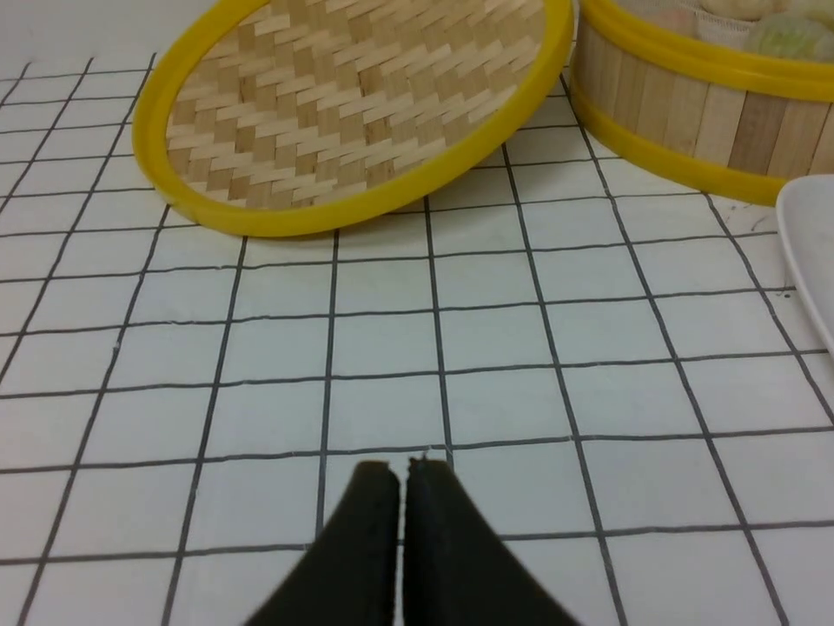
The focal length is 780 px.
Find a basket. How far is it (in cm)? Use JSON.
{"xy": [731, 120], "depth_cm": 37.8}
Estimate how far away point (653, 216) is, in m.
0.395
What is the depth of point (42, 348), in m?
0.351
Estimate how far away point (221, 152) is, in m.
0.454
